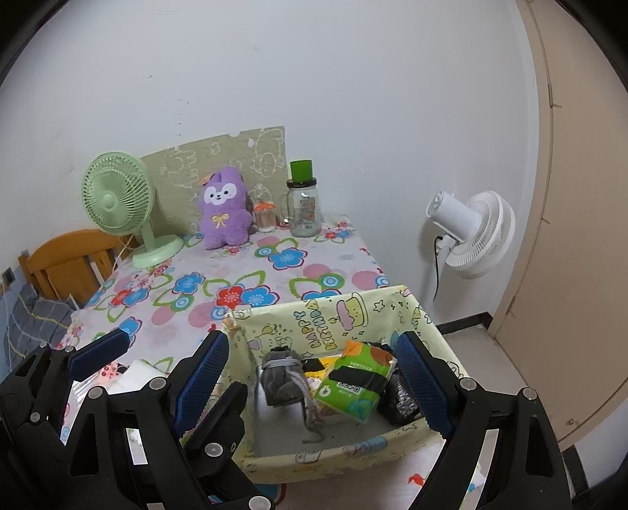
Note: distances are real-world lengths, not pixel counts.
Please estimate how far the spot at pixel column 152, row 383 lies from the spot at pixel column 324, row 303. 0.187 metres.
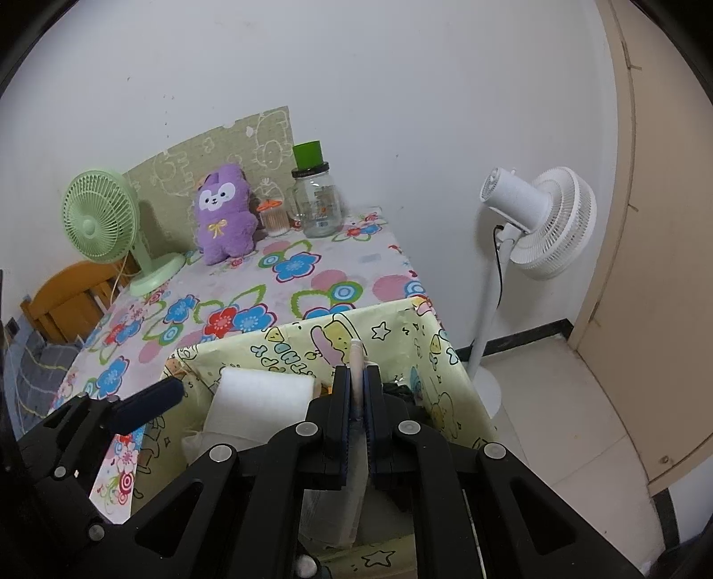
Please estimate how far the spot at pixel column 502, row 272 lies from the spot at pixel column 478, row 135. 0.353 metres.
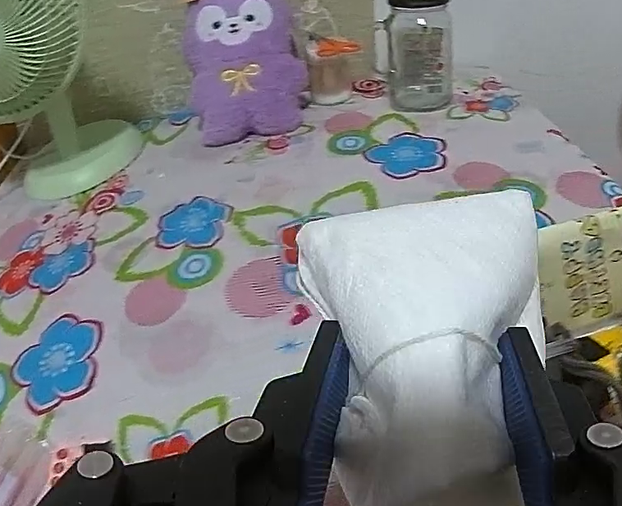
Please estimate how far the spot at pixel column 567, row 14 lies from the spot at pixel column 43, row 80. 0.715 metres.
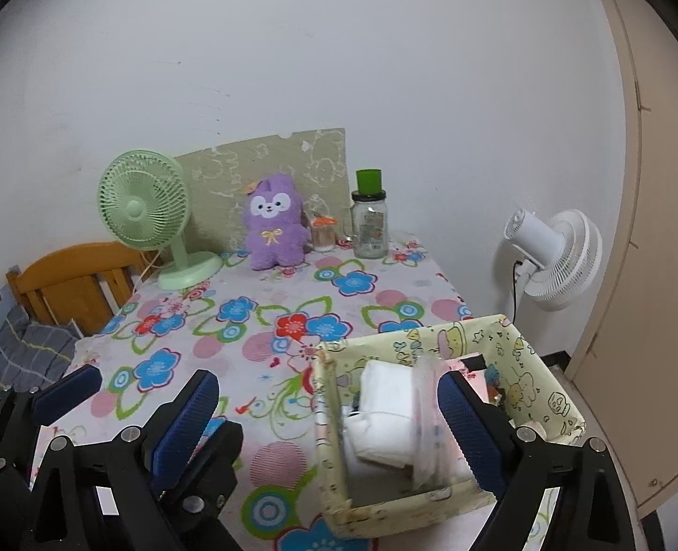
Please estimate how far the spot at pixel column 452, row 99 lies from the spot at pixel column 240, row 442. 0.780 metres.
